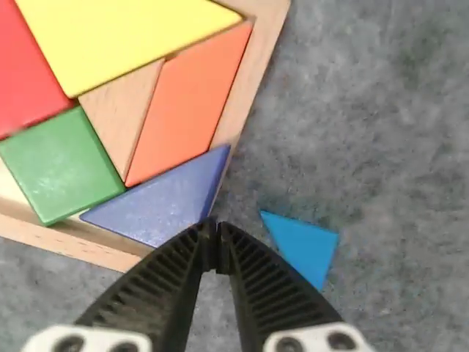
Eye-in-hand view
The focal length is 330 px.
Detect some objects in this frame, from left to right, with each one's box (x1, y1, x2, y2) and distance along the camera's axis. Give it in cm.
- green square block: [0, 107, 125, 226], 12.2 cm
- wooden puzzle tray: [0, 0, 289, 272], 12.0 cm
- red block: [0, 0, 73, 139], 11.7 cm
- yellow triangle block: [16, 0, 241, 98], 11.5 cm
- dark blue triangle block: [80, 145, 229, 247], 13.0 cm
- orange parallelogram block: [125, 21, 253, 186], 12.1 cm
- dark blue triangle block: [260, 211, 338, 290], 13.8 cm

